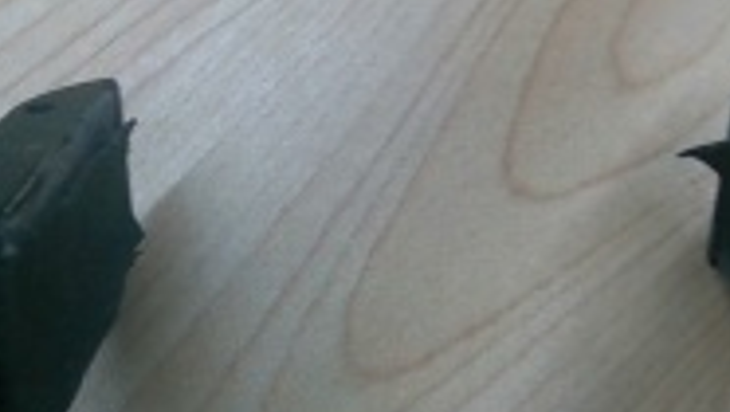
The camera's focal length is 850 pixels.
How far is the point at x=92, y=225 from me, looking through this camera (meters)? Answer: 0.080 m
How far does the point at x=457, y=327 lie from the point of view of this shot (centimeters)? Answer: 10.3 cm
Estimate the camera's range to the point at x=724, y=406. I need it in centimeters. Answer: 10.0 cm
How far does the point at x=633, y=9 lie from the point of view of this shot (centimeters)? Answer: 11.7 cm
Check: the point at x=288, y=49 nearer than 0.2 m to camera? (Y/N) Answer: Y
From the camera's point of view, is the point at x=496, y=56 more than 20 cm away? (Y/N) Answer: N
